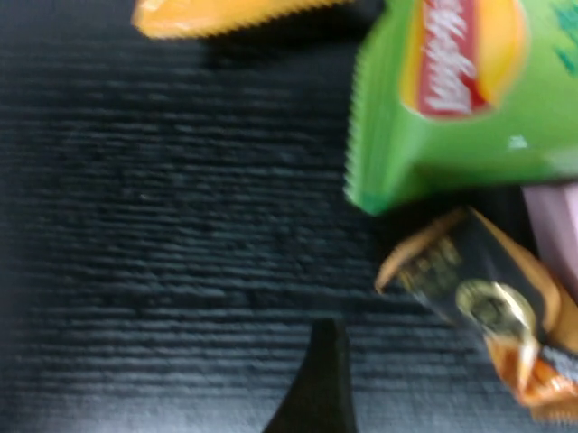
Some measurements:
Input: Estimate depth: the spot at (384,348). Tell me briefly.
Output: Roughly 18.7 cm from the viewpoint.
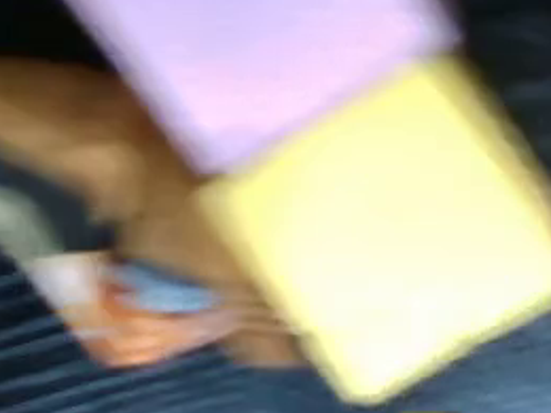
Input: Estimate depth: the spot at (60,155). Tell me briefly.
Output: Roughly 17.7 cm from the viewpoint.
